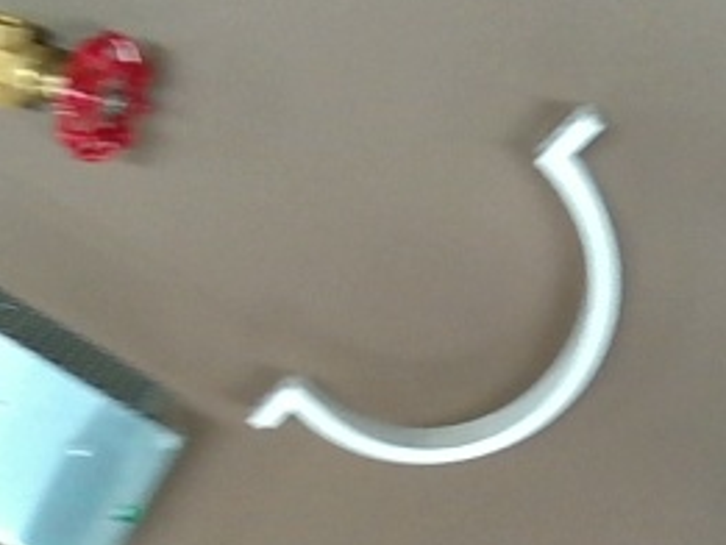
Query: Compute the depth of the small box @ <15, 437> in camera coordinates.
Result: around 0.49 m
Query: Report the depth value at the spot at <229, 226>.
Result: around 0.49 m
Query: I'd like the distance from the camera to the spot at <257, 79>.
Result: around 0.47 m
Query: Estimate the camera's range to the spot at <104, 182>.
Result: around 0.49 m
Query: Does the spot at <699, 348> fall at a range of less than 0.4 m from the camera?
Result: no
Query: Camera-to-spot at <179, 159> range?
Result: around 0.48 m
